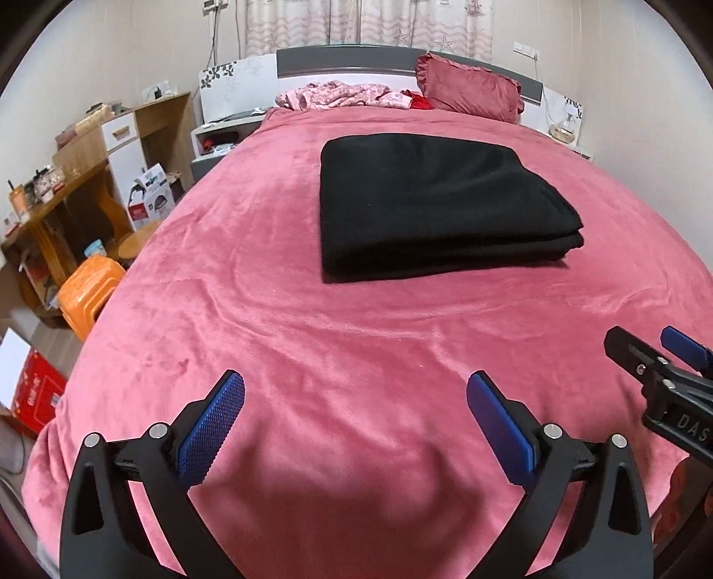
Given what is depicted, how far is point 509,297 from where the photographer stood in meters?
0.23

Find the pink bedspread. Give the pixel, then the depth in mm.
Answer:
(268, 321), 211 mm

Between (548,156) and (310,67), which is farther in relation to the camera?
(310,67)

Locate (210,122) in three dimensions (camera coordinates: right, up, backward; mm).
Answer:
(-940, 1119, -1312)

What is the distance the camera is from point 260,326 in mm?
208

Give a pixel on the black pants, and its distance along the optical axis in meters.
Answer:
(437, 205), 0.234 meters

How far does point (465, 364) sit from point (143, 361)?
263mm

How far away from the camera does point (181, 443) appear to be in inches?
2.38

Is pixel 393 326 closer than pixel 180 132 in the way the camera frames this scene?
Yes

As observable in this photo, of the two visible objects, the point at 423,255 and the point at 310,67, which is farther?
the point at 310,67

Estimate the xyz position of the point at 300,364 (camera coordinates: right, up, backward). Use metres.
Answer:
(-0.040, -0.047, -0.187)

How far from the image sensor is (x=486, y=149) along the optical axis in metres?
0.32

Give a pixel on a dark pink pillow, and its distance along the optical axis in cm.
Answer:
[468,91], 122.7 cm

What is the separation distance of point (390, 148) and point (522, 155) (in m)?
0.60

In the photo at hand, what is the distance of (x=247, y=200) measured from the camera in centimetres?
36.1

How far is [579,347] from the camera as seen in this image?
18.9 centimetres

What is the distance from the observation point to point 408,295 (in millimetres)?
229

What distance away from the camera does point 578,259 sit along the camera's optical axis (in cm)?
27.2

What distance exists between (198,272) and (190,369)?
0.12 m

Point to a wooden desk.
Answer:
[67,187]

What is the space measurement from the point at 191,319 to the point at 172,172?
2.17 metres

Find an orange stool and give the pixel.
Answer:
(87, 290)
